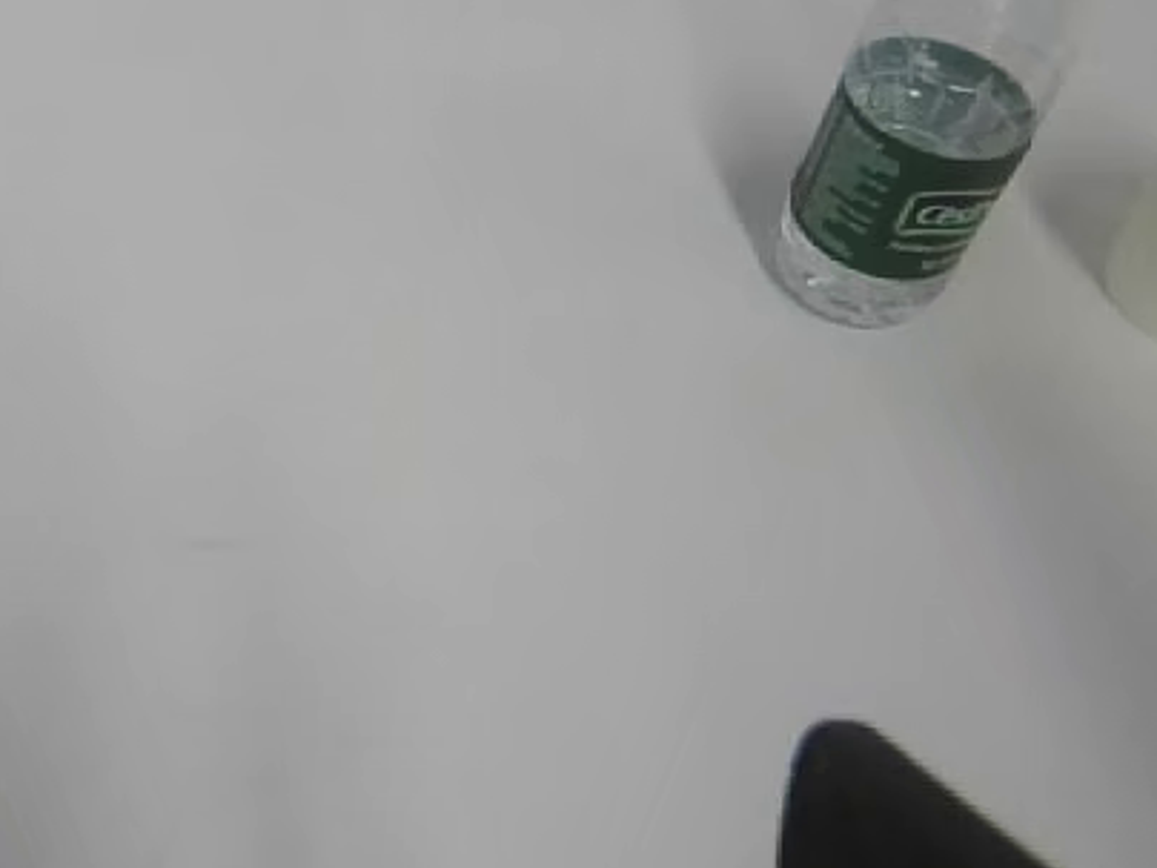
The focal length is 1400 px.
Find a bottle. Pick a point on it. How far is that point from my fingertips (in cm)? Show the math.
Where the fingertips would meet: pixel (404, 821), depth ≈ 12.0 cm
Bottle: pixel (923, 121), depth ≈ 41.3 cm
Forward = object depth - fingertip depth = 41.3 - 12.0 = 29.3 cm
Right of the fingertips ≈ 15.8 cm
Down from the fingertips ≈ -11.8 cm
Straight-line distance = √(forward² + right² + down²) = √(29.3² + 15.8² + (-11.8)²) = 35.3 cm
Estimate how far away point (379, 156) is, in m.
0.510
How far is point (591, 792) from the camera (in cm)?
36.1
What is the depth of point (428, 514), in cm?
41.2
